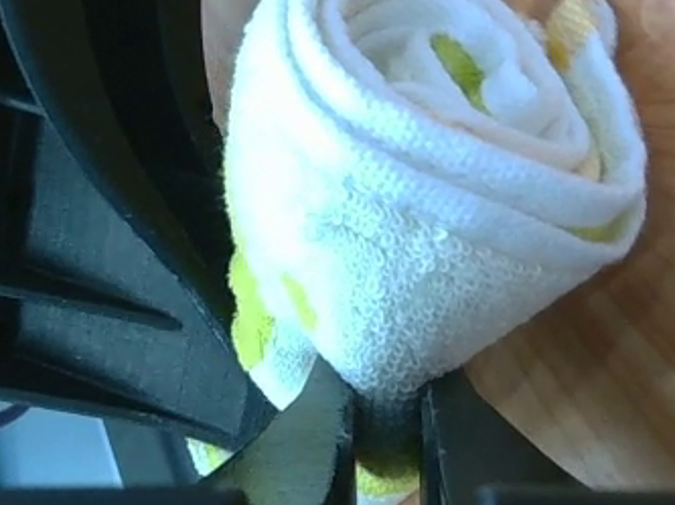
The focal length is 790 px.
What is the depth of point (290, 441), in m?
0.096
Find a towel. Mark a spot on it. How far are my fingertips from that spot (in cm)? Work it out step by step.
Where the fingertips would meet: at (394, 361), depth ≈ 14.9 cm
Towel: at (434, 151), depth ≈ 10.1 cm
Forward = object depth - fingertip depth = 10.1 - 14.9 = -4.8 cm
Right of the fingertips ≈ 0.5 cm
Down from the fingertips ≈ -3.3 cm
Straight-line distance = √(forward² + right² + down²) = √((-4.8)² + 0.5² + (-3.3)²) = 5.8 cm
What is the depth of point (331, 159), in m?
0.103
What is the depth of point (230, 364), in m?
0.158
